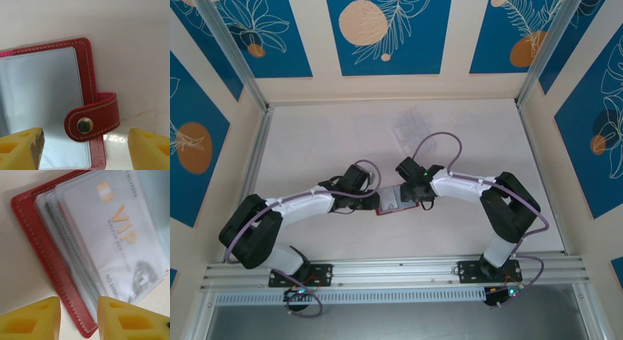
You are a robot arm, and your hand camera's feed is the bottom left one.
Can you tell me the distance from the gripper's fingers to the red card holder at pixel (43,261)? 3.6 cm.
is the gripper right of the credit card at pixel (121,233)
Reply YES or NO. NO.
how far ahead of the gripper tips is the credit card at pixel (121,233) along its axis 4.6 cm.
